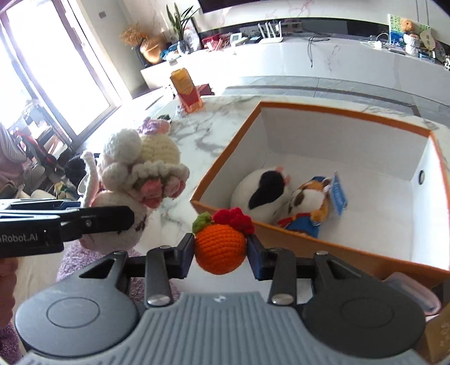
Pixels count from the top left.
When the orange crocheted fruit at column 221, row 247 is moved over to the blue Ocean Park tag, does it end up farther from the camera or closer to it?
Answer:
farther
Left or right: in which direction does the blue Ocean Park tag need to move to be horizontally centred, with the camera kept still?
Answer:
left
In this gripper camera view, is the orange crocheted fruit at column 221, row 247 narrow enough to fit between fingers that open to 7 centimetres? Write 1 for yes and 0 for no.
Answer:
1
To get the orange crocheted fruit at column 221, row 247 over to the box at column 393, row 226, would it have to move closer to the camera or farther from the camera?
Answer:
farther
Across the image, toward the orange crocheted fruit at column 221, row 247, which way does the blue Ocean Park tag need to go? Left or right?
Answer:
left
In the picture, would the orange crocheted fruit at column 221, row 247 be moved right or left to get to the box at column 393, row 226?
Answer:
right
